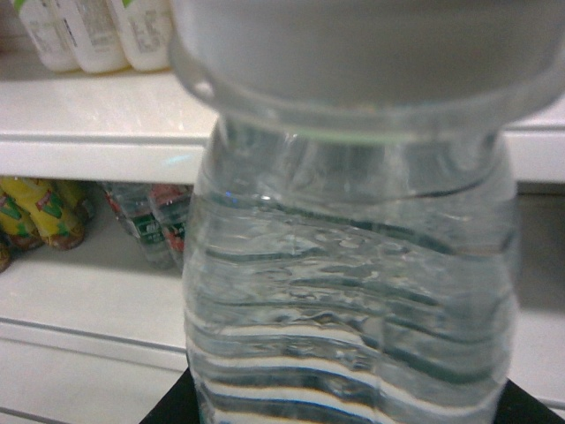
Which is closer to where the photo was taken from, the surface at (64,58) or the surface at (123,346)?
A. the surface at (64,58)
B. the surface at (123,346)
=> A
The surface at (120,69) and the surface at (517,176): which of them is farther from the lens?
A. the surface at (120,69)
B. the surface at (517,176)
=> A
What distance is there between the surface at (517,176) and the surface at (139,215)?
A. 78.6 cm
B. 25.5 cm
C. 138.0 cm
D. 44.8 cm
=> D
Depth estimate for the surface at (139,215), please.
A. 110.9 cm
B. 48.8 cm
C. 73.6 cm
D. 32.4 cm
=> B
What depth does the camera see the surface at (64,343) at?
A. 49.8 cm
B. 12.7 cm
C. 25.2 cm
D. 6.4 cm
=> A
Checking: how far is the surface at (93,348) from the surface at (64,343)?
A. 9.6 cm
B. 2.5 cm
C. 4.9 cm
=> C
depth from camera for the surface at (93,348)
A. 84.0 cm
B. 48.5 cm
=> B
The surface at (120,69) from the surface at (123,346), distance?
A. 53.7 cm
B. 82.7 cm
C. 34.8 cm
=> C
